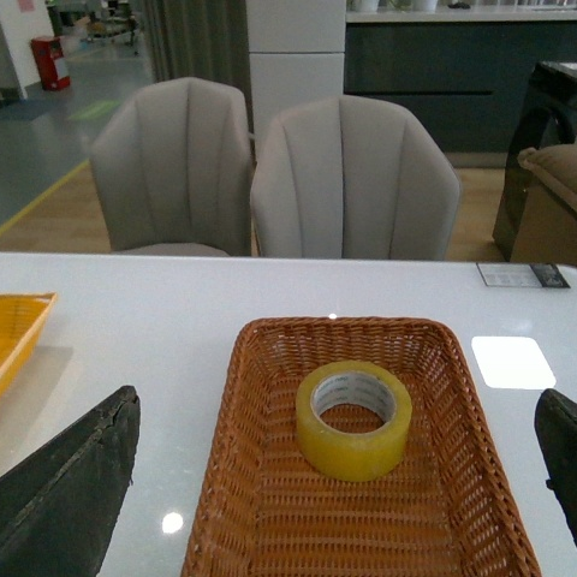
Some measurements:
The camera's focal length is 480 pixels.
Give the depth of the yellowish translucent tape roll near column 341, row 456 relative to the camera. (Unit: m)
0.427 m.

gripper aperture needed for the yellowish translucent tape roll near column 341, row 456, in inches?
4.0 in.

